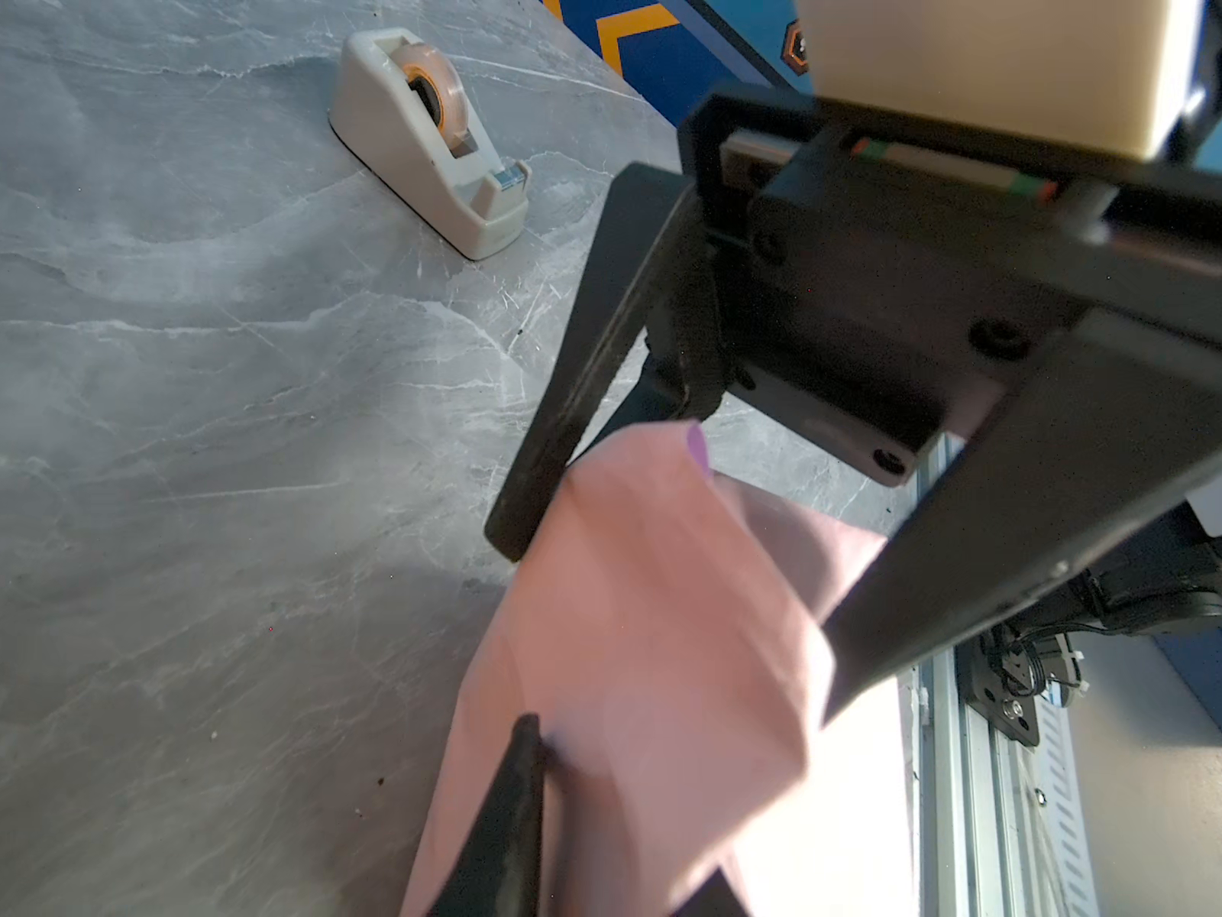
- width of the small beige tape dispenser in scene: 64 mm
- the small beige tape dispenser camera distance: 274 mm
